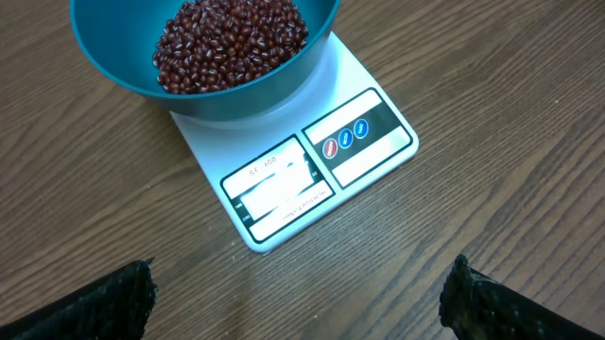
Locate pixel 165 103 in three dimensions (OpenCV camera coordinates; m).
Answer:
(-0.077, -0.038, 0.170)

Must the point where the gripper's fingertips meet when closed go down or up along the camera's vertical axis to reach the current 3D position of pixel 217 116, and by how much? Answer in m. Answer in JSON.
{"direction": "up", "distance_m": 0.068}

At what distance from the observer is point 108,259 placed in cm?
23.6

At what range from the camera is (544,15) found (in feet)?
0.921

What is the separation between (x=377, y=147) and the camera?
0.234 meters

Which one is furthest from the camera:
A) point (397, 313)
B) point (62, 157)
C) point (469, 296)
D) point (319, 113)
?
point (62, 157)

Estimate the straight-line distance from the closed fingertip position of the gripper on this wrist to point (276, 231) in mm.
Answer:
126

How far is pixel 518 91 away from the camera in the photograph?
259 mm

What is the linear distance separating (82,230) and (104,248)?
0.084ft

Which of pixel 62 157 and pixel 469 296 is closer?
pixel 469 296

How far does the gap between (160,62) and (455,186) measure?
0.809 feet

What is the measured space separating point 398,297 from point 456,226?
0.069 m

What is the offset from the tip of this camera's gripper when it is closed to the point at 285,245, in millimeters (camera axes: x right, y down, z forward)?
(-14, 22, 136)

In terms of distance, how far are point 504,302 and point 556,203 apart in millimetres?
212

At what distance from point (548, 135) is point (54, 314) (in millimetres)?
314

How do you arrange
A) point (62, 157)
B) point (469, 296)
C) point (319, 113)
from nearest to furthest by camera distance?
point (469, 296) → point (319, 113) → point (62, 157)

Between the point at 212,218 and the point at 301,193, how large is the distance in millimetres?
75

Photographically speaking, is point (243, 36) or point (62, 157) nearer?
point (243, 36)

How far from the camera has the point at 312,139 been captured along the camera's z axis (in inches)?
9.27

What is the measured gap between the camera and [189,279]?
0.228 m

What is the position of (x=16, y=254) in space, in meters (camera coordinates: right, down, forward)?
(-0.229, 0.066, 0.242)

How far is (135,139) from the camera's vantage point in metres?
0.268

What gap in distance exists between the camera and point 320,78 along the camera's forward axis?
0.246 m

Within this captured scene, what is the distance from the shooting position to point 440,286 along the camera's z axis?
0.708 ft

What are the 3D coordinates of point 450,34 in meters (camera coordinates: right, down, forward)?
(0.135, -0.126, 0.281)

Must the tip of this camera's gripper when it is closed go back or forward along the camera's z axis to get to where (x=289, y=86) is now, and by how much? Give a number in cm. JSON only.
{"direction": "forward", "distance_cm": 9.5}
